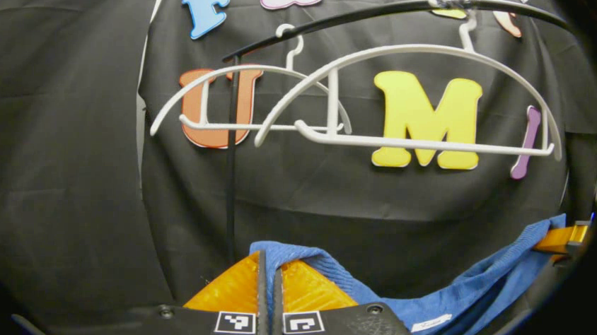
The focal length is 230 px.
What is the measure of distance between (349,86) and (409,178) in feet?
1.07

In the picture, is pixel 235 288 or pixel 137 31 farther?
pixel 137 31

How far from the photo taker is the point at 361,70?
1.818ft

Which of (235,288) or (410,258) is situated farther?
(410,258)

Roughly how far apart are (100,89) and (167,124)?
29.1 centimetres

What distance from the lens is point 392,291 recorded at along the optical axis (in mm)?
627

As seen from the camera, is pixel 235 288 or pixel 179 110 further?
pixel 179 110

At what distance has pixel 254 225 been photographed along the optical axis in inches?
26.39

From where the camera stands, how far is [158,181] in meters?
0.71

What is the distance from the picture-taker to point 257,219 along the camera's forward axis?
66.6cm

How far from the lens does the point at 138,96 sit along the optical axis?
25.33 inches

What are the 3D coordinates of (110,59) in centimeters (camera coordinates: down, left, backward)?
(-40.5, 61.6, -47.1)

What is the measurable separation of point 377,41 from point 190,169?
2.415ft

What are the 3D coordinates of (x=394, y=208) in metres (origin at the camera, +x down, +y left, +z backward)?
(0.132, -0.268, -0.580)

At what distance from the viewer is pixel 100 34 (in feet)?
1.30

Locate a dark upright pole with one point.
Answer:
(231, 177)

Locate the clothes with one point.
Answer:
(455, 300)

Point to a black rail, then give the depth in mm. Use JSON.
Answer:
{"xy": [385, 11], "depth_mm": 172}

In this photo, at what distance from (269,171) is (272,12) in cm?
56.3

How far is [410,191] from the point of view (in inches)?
22.40
